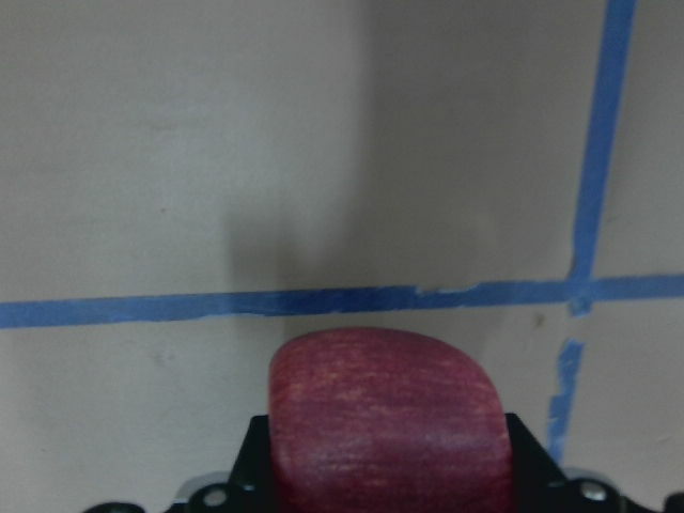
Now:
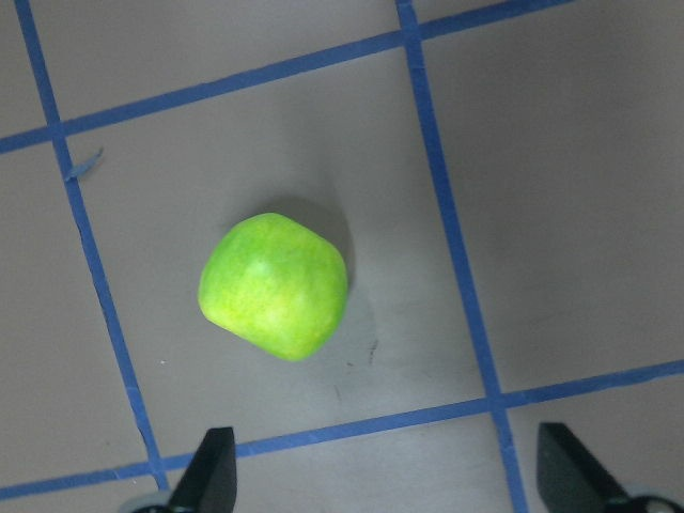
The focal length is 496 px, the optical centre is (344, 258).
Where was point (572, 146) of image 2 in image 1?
out of view
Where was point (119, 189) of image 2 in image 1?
out of view
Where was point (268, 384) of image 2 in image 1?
out of view
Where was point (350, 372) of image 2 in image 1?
out of view
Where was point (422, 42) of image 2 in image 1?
out of view
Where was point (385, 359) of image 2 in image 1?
out of view
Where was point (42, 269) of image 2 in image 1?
out of view
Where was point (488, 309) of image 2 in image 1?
out of view
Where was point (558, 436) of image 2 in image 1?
on the gripper
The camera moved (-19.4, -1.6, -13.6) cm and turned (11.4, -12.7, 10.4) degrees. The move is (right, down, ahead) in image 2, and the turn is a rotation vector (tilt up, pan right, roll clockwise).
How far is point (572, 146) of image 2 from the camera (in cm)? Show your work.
Same point in image 1: out of view, so can't triangulate
Depth ≈ 29.8 cm
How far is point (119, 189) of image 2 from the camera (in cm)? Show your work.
Same point in image 1: out of view, so can't triangulate
Depth ≈ 32.4 cm
